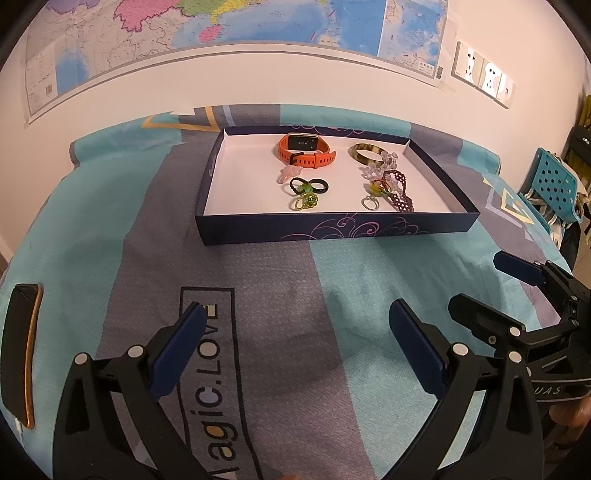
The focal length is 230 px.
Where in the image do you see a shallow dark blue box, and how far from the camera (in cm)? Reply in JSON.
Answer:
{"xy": [332, 233], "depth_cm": 18.8}

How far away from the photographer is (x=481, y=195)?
0.973ft

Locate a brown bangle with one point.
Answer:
(366, 153)

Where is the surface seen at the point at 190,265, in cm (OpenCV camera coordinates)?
(-8.2, 2.1, 16.1)

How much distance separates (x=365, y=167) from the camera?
286mm

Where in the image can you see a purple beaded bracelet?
(399, 188)

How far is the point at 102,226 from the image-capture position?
173 millimetres

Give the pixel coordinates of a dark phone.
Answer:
(20, 355)

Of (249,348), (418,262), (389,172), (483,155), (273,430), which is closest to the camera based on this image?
(273,430)

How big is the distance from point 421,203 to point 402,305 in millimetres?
198

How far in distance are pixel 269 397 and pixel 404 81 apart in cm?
48.7

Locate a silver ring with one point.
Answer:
(369, 204)

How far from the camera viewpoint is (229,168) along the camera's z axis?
252 millimetres

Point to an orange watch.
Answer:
(305,150)

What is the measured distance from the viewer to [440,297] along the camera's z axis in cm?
16.1

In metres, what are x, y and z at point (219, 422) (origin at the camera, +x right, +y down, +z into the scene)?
(-0.043, 0.103, 0.090)

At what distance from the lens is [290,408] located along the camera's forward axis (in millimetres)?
102

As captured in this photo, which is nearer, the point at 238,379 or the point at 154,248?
the point at 238,379

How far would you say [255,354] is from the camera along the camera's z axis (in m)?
0.124

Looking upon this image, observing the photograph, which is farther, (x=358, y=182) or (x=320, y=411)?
(x=358, y=182)

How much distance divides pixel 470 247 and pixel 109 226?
39.5 cm

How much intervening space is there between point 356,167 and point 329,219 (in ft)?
0.478

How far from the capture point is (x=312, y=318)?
5.69 inches
